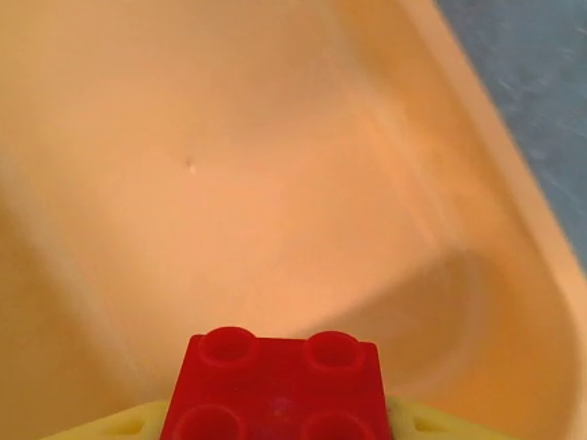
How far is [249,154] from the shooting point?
0.18 m

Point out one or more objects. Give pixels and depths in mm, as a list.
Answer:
- orange container (178, 136): 184 mm

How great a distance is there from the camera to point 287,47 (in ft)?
0.56

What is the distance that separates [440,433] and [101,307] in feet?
0.51

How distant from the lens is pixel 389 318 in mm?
182

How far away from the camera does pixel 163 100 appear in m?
0.18

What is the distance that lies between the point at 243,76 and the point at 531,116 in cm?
9.3

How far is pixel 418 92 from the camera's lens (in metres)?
0.15

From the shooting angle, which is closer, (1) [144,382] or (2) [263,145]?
(2) [263,145]

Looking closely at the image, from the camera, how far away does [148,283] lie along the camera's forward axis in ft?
0.64

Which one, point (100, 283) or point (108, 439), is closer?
point (108, 439)

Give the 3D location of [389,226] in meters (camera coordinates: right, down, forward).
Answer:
(0.032, 0.002, 0.176)

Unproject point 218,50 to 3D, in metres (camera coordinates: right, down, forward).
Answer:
(-0.025, -0.057, 0.176)

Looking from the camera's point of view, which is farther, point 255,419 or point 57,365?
point 57,365

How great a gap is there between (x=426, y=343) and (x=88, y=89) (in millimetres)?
149

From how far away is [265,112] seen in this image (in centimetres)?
17.7

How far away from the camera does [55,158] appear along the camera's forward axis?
19.3cm
